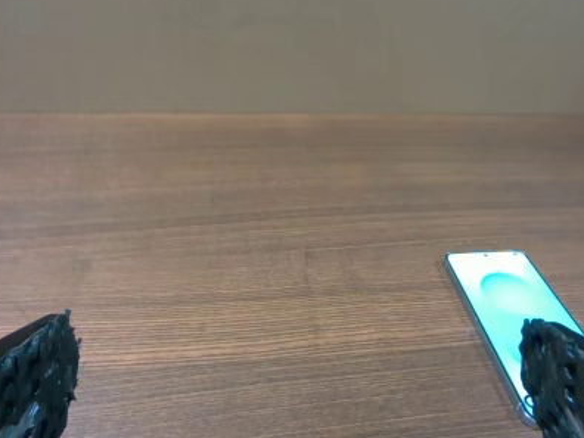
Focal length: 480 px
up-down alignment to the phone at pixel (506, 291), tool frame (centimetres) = 16 down
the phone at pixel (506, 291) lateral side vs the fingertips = right
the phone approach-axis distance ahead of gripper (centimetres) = 21
